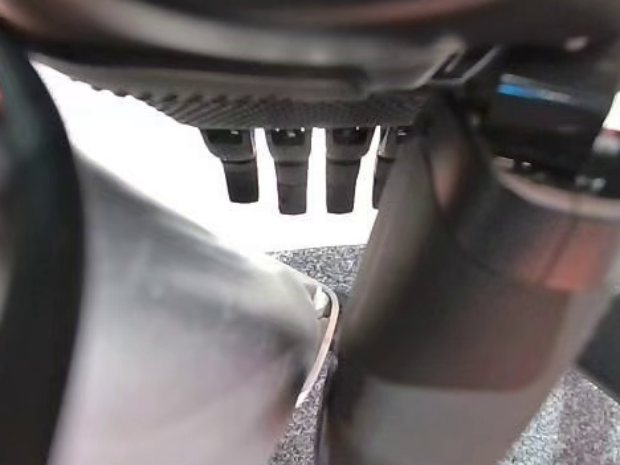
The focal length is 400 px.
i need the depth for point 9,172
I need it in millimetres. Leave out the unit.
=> 54
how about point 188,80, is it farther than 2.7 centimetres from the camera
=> yep
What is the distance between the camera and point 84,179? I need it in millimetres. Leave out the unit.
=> 63
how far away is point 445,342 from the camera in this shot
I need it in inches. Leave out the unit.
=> 2.7
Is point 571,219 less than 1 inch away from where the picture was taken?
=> nope
